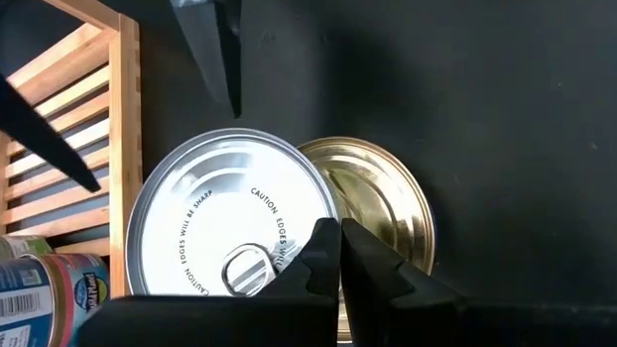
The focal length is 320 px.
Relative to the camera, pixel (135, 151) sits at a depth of 26 centimetres.
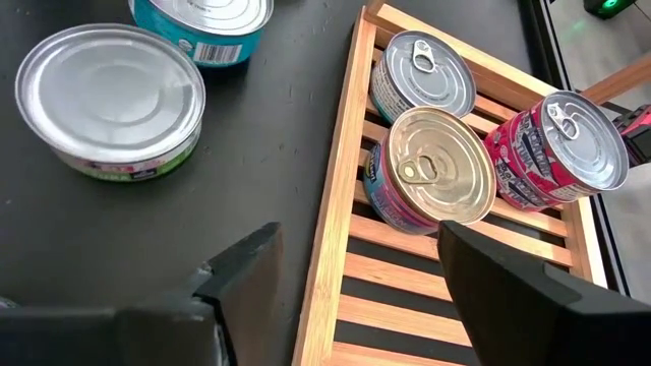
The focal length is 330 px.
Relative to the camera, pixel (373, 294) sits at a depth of 23 centimetres.
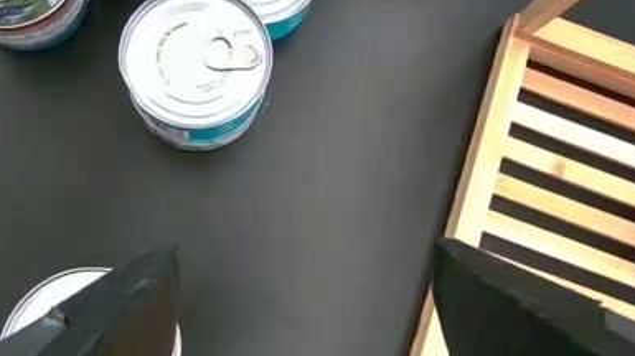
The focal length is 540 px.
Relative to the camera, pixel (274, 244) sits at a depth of 35 centimetres.
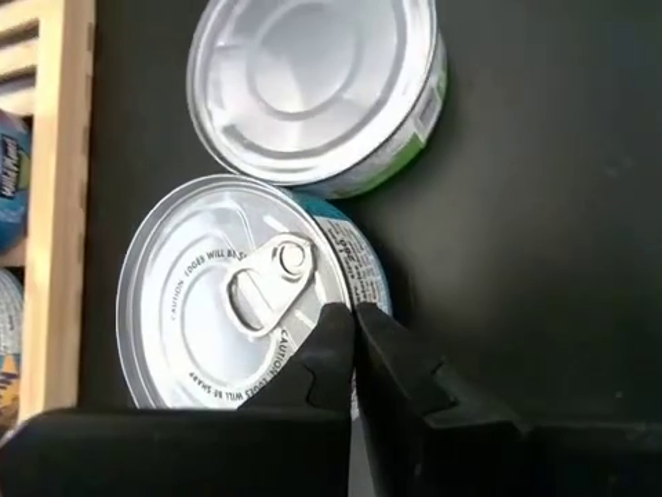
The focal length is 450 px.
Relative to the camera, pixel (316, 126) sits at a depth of 13 centimetres.
